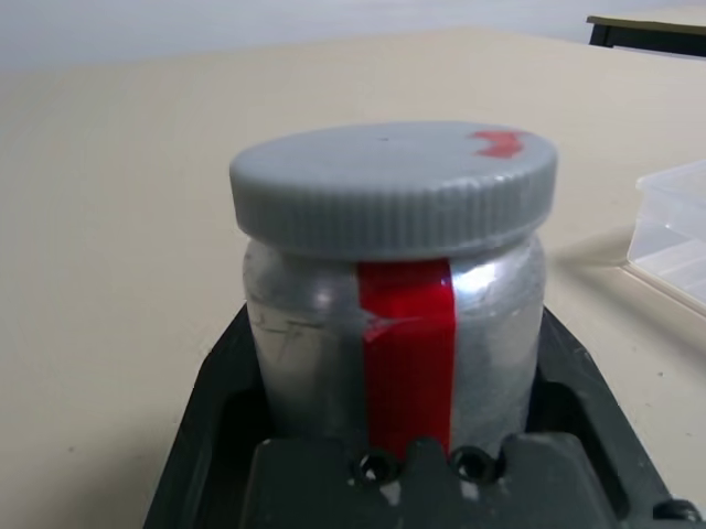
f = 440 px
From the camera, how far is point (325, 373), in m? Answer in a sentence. Point (325, 373) has a depth from the camera of 0.074m.
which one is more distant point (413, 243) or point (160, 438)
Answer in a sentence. When point (413, 243) and point (160, 438) are compared by camera distance, the farther is point (160, 438).
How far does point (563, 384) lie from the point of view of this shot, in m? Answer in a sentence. Point (563, 384) lies at roughly 0.081m from the camera.
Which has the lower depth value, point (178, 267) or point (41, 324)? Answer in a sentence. Looking at point (178, 267) and point (41, 324), what sits nearer the lens is point (41, 324).
